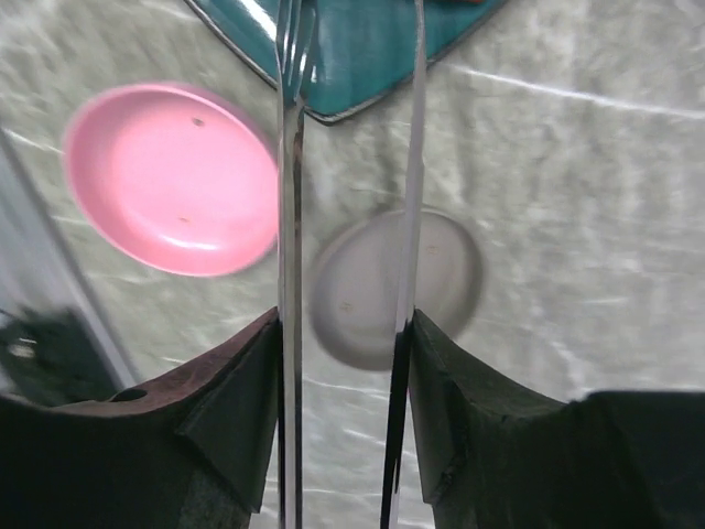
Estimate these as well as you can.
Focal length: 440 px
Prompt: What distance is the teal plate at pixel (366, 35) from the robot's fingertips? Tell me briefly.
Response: Measured from the fingertips, the teal plate at pixel (366, 35) is 13.9 cm away.

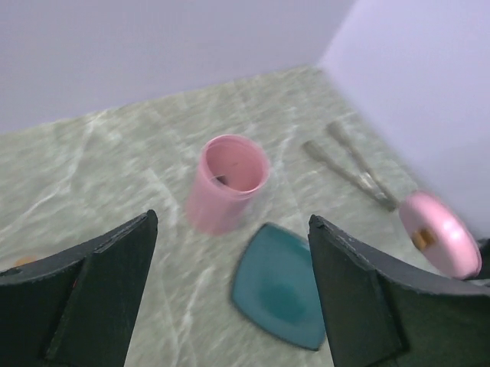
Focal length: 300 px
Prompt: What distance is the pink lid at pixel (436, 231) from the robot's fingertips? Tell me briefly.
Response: Measured from the fingertips, the pink lid at pixel (436, 231) is 27.3 cm away.

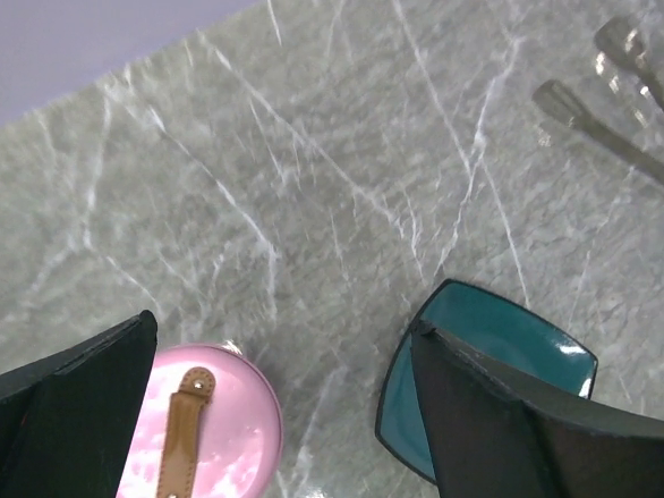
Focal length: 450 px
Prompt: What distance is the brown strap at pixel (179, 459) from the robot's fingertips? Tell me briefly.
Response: Measured from the fingertips, the brown strap at pixel (179, 459) is 13.9 cm away.

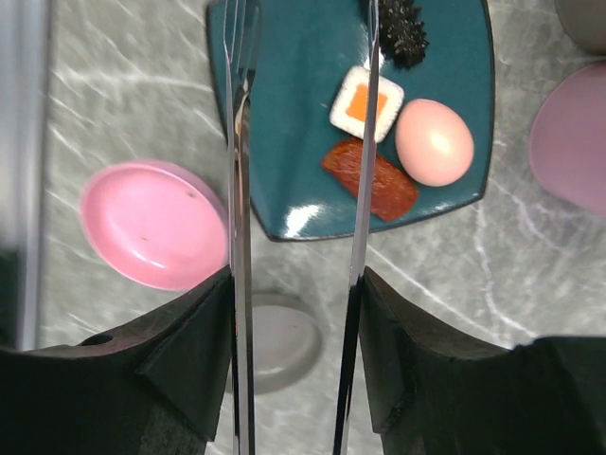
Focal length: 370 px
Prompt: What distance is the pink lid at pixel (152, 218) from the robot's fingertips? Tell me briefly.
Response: Measured from the fingertips, the pink lid at pixel (152, 218) is 19.4 cm away.

